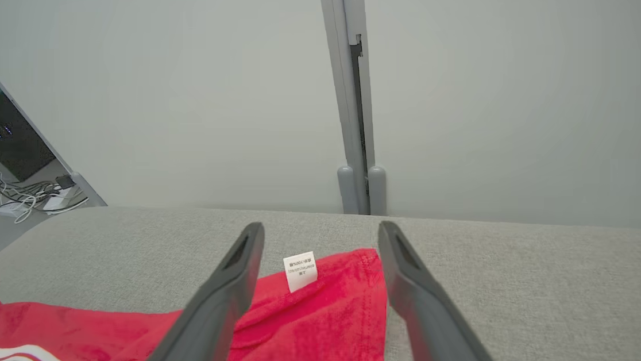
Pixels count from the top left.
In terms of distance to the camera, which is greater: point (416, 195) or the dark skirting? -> I can't find the dark skirting in this picture.
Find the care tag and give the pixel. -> (301, 271)
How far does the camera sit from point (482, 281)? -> 244 mm.
